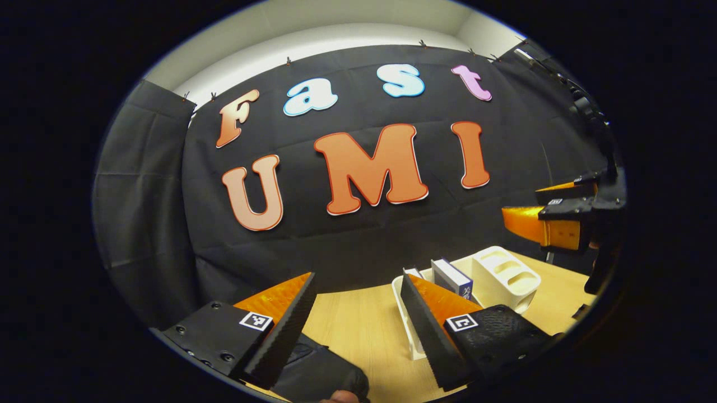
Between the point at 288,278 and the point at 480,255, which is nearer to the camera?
the point at 480,255

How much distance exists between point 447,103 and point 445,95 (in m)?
0.05

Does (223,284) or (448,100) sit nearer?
(448,100)

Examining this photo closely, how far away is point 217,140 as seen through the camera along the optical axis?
66.3cm

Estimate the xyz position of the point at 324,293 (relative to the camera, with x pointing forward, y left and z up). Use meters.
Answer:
(0.749, 0.158, -0.485)

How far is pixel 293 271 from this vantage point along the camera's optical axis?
0.72 m

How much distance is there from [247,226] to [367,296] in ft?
2.07

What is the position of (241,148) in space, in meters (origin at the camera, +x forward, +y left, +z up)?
(0.667, 0.534, 0.296)

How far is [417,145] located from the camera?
623 millimetres

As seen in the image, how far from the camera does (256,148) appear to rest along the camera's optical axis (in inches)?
26.16

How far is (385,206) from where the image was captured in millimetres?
666

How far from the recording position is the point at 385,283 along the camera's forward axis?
0.73m

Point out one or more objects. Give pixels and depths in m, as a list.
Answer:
- pale wooden table [359,331]: 0.450 m

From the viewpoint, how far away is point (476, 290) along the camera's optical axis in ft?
1.30

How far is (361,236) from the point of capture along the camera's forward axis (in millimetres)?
695

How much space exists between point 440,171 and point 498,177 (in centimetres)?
24.9

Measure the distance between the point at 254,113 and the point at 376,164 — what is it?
2.135 feet
